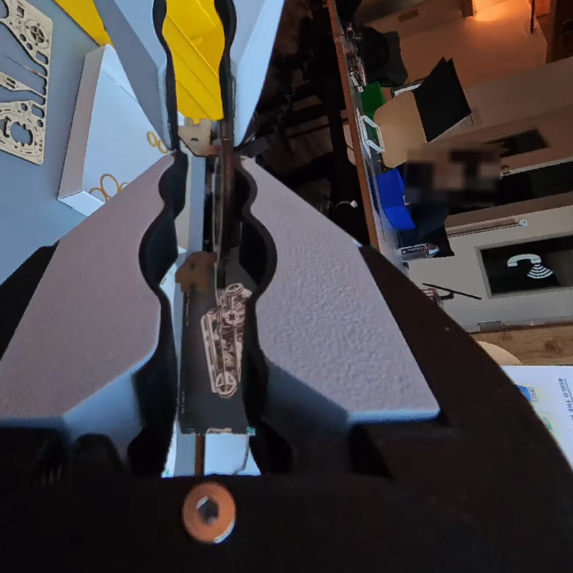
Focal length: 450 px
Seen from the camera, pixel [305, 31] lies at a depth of 2.675 metres.
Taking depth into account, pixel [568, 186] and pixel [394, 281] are 5.223 metres apart.
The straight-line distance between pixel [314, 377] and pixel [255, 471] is 0.621 metres.
